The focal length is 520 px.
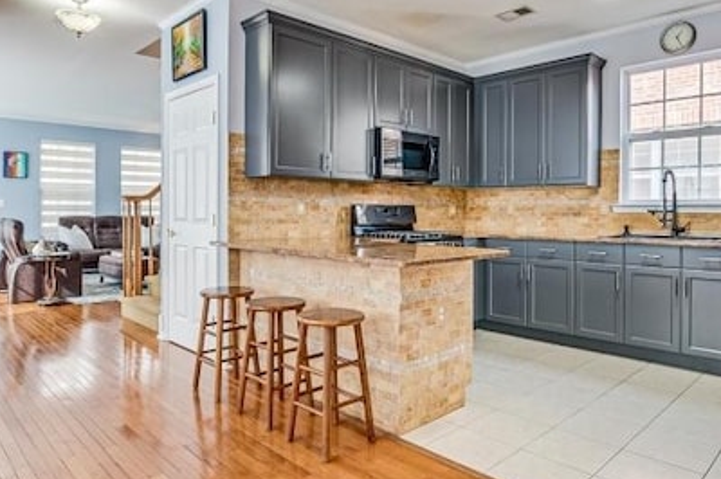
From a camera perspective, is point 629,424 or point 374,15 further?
point 374,15

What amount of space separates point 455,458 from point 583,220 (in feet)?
10.4

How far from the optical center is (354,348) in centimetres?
300

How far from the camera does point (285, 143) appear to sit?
3988 mm

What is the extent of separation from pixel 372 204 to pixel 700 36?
311 cm

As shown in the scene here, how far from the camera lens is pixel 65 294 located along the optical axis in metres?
6.72

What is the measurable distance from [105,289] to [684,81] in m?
7.53

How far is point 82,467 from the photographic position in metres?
2.39

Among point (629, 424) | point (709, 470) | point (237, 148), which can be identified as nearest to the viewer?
point (709, 470)

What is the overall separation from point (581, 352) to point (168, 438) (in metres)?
3.15

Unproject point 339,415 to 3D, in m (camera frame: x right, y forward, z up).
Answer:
(-0.11, 2.99, -0.97)

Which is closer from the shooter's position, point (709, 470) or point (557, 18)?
point (709, 470)

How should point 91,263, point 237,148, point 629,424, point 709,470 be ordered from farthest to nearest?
1. point 91,263
2. point 237,148
3. point 629,424
4. point 709,470

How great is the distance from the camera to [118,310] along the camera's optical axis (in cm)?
601

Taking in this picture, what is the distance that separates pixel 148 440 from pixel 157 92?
20.0 ft

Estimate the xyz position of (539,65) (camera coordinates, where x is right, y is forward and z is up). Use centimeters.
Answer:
(172, 486, 167)

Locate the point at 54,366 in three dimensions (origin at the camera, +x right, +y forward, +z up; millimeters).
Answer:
(-2201, 3910, -906)

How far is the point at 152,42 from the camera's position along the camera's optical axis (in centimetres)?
527

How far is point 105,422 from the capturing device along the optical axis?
114 inches

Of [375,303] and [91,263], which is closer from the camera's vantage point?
[375,303]

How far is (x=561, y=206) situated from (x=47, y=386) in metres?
4.45

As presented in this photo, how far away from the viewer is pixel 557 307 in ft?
14.4

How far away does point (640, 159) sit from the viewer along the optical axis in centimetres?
454
